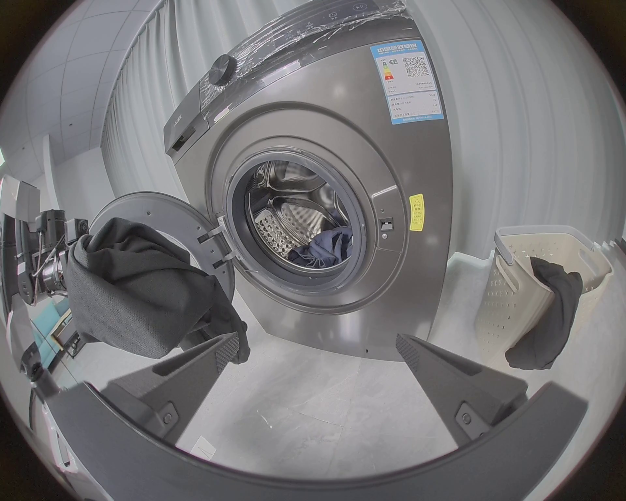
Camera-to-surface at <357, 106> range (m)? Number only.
0.174

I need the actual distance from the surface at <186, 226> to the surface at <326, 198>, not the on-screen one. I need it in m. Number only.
0.430

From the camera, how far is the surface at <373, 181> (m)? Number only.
0.228

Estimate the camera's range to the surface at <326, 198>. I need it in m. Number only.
0.566

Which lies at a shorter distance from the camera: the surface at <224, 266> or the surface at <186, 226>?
surface at <186, 226>

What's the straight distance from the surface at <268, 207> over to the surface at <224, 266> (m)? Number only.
0.348

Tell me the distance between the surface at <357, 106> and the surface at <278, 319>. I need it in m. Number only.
0.597

